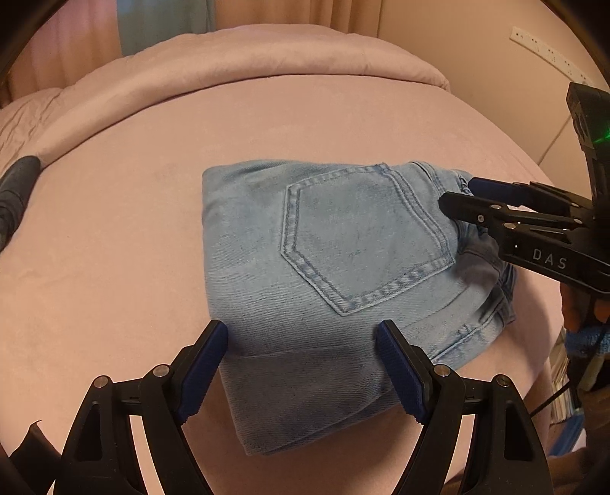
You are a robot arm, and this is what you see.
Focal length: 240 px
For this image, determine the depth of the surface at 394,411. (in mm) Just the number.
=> 109
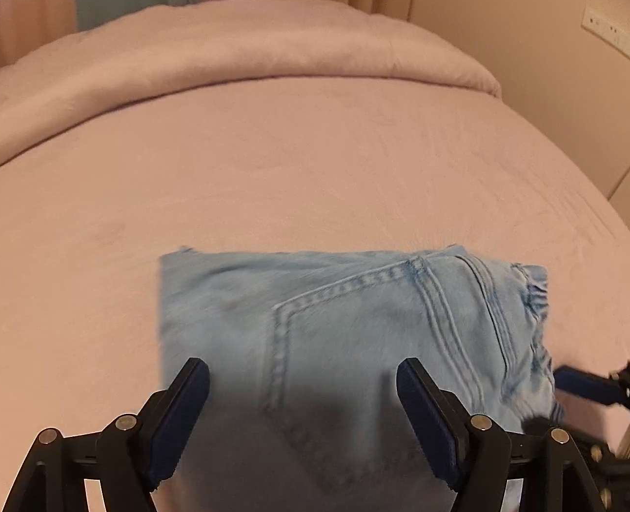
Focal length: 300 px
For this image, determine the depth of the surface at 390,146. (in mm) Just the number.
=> 298
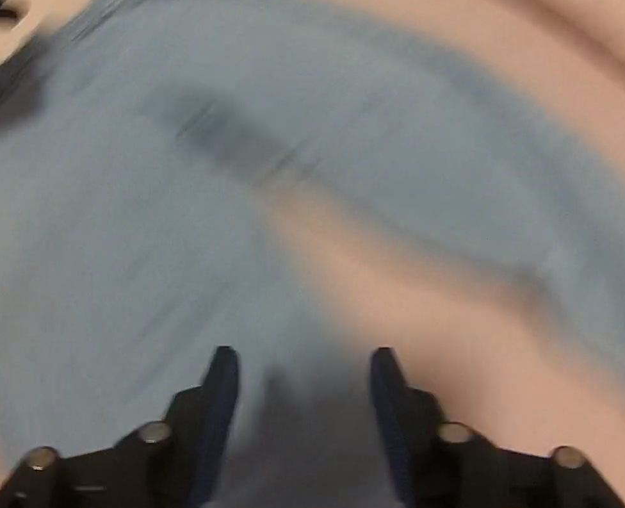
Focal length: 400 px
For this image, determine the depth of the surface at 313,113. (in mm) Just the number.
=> 249
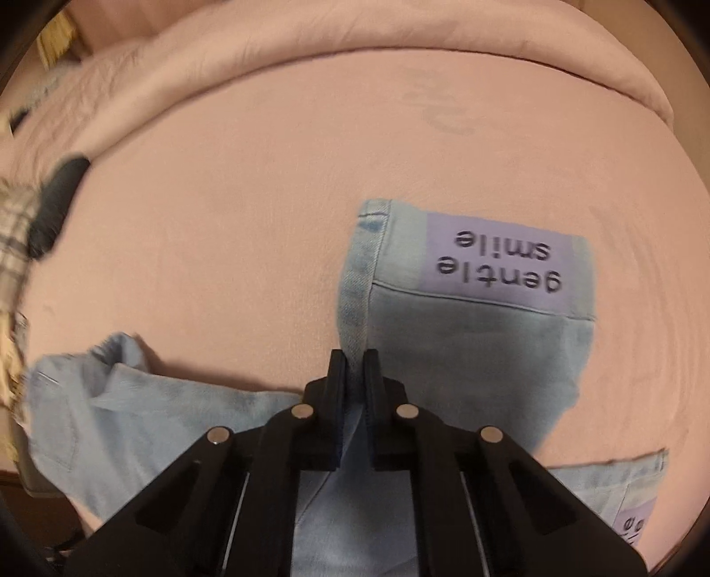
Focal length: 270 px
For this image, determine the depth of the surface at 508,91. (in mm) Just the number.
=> 174
